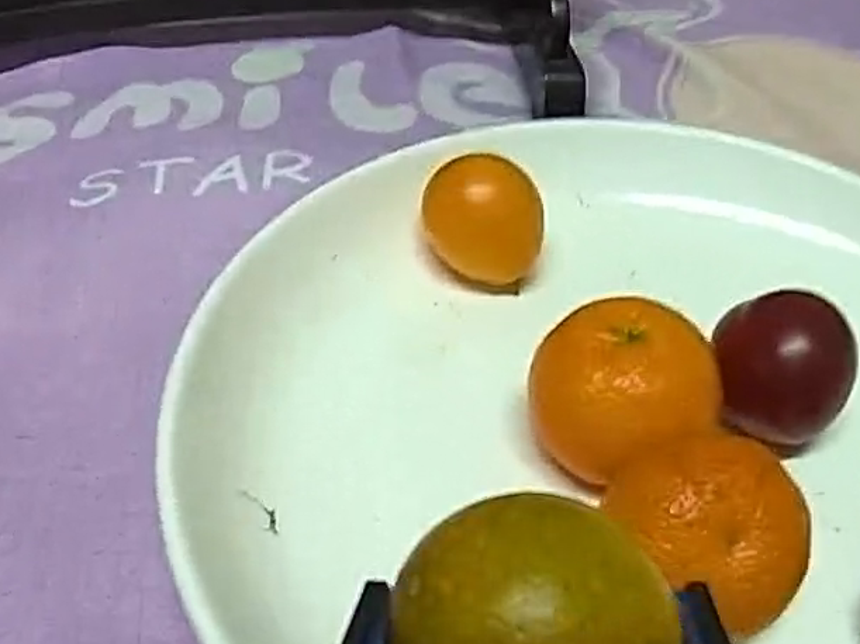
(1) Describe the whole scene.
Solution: A large white plate rests on a purple cloth printed with pale lettering, and several round fruits in orange, dark red and green-yellow sit on or above it. The green-yellow one is at the bottom of the view between the dark tips of a gripper. A black object lies along the top edge.
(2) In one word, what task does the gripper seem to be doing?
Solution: Grasping
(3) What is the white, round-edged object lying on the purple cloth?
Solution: A large plate
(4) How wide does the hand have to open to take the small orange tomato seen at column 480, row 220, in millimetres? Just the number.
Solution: 35
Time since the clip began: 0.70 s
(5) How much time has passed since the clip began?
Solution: 0.70 s
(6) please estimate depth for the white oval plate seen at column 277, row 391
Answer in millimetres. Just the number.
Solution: 205
